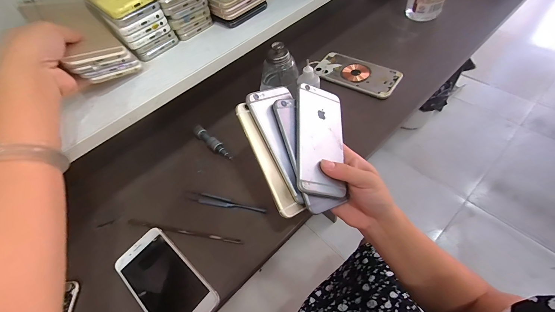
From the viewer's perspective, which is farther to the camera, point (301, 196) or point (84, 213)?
point (84, 213)

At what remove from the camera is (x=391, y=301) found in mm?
531

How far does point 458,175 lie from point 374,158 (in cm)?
42.1

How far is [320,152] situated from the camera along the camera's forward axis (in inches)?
11.72

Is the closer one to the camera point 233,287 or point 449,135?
point 233,287

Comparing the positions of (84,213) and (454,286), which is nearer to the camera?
(454,286)

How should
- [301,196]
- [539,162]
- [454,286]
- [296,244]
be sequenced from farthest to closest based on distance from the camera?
1. [539,162]
2. [296,244]
3. [454,286]
4. [301,196]

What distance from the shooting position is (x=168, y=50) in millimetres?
358

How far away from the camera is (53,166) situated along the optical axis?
0.211 metres

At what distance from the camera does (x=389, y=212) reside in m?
0.297

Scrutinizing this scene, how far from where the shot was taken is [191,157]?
0.414 m

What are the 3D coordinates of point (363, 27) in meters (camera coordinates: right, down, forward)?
(0.208, -0.309, 0.628)

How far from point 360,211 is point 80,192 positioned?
493 mm

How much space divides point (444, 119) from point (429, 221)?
0.564 metres

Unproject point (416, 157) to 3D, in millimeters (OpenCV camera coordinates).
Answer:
(716, 9, 1345)

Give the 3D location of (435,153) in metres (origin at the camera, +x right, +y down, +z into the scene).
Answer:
(0.825, -0.011, 1.359)

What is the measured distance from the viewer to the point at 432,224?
1176mm

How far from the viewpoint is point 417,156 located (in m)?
1.344

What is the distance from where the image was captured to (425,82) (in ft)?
1.736

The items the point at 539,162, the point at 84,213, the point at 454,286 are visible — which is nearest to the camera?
the point at 454,286

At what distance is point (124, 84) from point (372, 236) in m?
0.360

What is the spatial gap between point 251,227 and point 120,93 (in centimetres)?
23.0

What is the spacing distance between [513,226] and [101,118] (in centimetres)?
151.3
